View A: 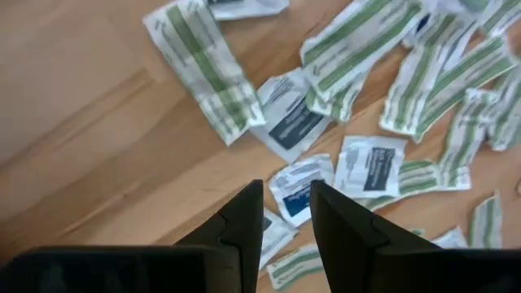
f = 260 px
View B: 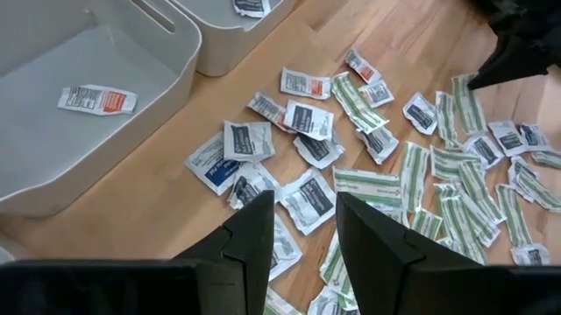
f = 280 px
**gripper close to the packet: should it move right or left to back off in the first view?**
Right.

